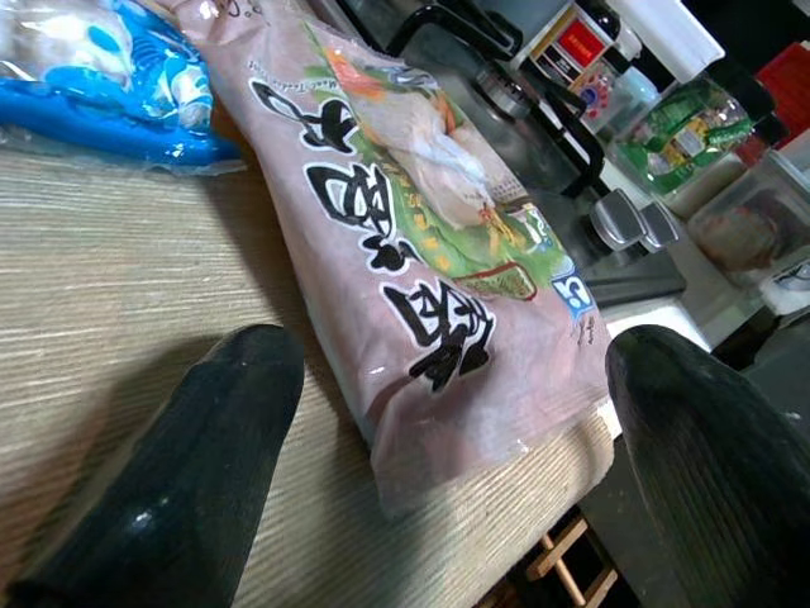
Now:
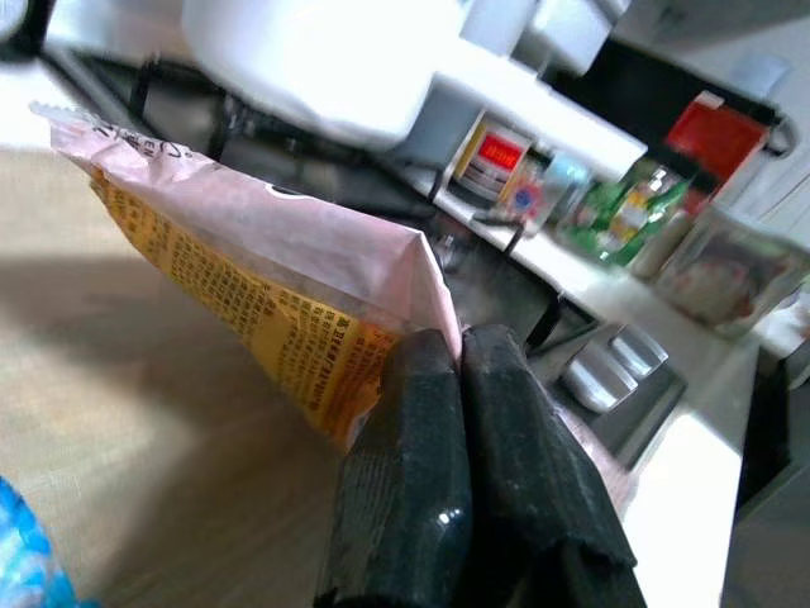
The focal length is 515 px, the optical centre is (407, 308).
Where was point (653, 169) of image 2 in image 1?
[723, 100]
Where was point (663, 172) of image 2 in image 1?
[732, 106]
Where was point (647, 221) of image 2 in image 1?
[700, 151]
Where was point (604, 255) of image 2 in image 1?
[649, 177]
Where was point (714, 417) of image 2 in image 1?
[701, 322]
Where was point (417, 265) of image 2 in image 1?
moved
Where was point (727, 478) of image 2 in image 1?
hidden
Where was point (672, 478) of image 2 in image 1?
hidden
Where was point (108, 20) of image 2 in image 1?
out of view
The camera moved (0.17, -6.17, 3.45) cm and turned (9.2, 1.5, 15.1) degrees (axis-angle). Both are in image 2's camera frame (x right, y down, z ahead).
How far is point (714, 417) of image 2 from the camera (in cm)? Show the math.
Same point in image 1: (701, 322)
Lens distortion: small
Corrected for the turn = (701, 322) rotated by (-9.2, -1.5, -15.1) degrees = (689, 329)
Disparity in y = 329 − 417 = -88 px
Pixels from centre = 329 − 308 = 21 px
Depth = (focal length × move down − pixels from centre × move ahead) ÷ disparity = (515 × (-6.17) − 21 × 3.45) ÷ (-88) = (-3177.55 − 72.45) ÷ (-88) = -3250 ÷ (-88) = 36.9 cm
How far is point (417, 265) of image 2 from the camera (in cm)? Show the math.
Same point in image 1: it moved, so can't triangulate
Depth ≈ 10.2 cm
